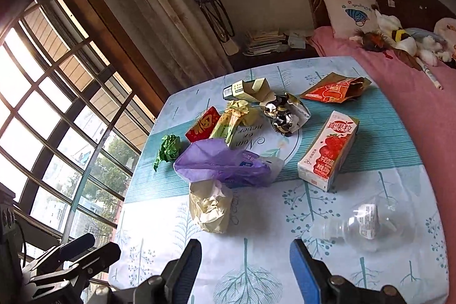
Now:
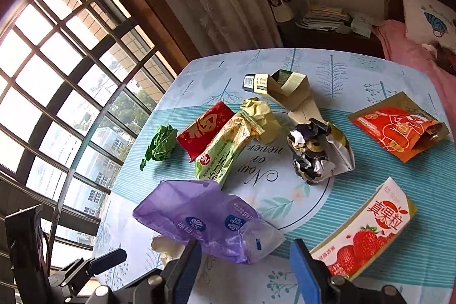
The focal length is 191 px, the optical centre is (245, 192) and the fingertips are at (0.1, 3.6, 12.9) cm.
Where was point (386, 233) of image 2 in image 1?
[344, 134]
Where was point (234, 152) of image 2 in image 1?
[232, 129]
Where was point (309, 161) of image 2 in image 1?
[282, 119]
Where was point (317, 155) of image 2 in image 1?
[285, 112]
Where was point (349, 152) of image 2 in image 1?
[304, 107]
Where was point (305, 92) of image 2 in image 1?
[267, 89]
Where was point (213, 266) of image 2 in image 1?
[238, 207]
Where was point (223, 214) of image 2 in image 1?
[238, 161]
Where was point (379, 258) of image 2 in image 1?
[350, 155]
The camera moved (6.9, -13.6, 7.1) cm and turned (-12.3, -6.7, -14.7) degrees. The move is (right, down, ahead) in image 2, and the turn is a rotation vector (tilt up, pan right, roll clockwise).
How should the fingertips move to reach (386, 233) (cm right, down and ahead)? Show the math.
In image 1: (344, 134)
Lens distortion: too large to triangulate
Depth by eye ≈ 14.7 cm
Right of the camera ≈ 13.8 cm
Down from the camera ≈ 4.0 cm
From the fingertips = (right, down, depth) - fingertips = (13.8, 4.0, 14.7) - (0.1, 3.6, 12.9) = (13.7, 0.4, 1.8) cm
Is that point where the fingertips would close? no
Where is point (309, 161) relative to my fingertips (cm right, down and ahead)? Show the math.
In image 1: (282, 119)
Lens distortion: too large to triangulate
Depth by eye ≈ 20.9 cm
Right of the camera ≈ 7.3 cm
Down from the camera ≈ -3.6 cm
From the fingertips = (right, down, depth) - fingertips = (7.3, -3.6, 20.9) - (0.1, 3.6, 12.9) = (7.2, -7.2, 8.0) cm
Is that point where the fingertips would close? no
